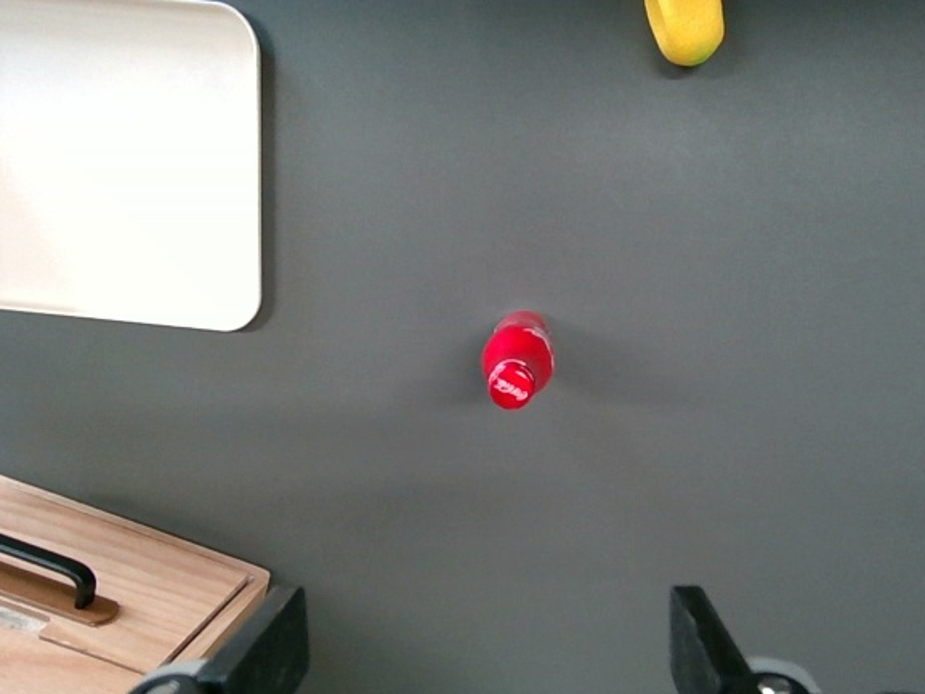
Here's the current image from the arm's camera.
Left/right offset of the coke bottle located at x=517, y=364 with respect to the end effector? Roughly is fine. Should be 7 millimeters right.
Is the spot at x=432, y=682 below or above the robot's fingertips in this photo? The spot at x=432, y=682 appears below the robot's fingertips in the photo.
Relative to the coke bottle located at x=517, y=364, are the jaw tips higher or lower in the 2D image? The jaw tips are lower in the 2D image.
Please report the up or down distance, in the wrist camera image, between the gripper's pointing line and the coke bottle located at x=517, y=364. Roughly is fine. A correction of 37 millimeters up.
